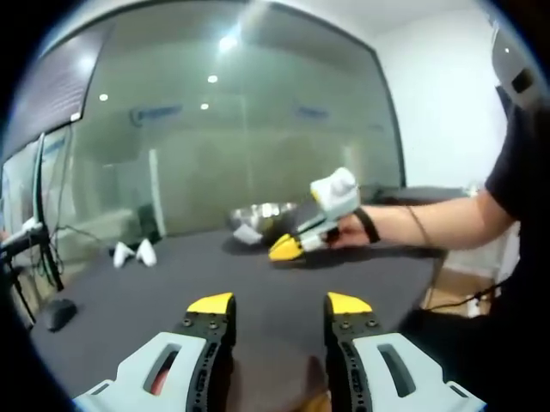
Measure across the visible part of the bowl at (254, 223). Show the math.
True size ≈ 15.6 cm
Opposite edges: (228, 224), (291, 224)
Size in the image = 291 - 228 = 63 px
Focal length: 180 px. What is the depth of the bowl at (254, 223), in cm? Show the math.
Depth = focal length · true size / size in the image = 180 · 15.6 / 63 = 44.6 cm
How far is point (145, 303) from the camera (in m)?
0.213
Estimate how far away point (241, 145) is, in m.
0.771
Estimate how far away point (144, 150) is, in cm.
57.2
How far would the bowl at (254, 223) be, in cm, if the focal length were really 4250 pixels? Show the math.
Depth = focal length · true size / size in the image = 4250 · 15.6 / 63 = 1052.4 cm
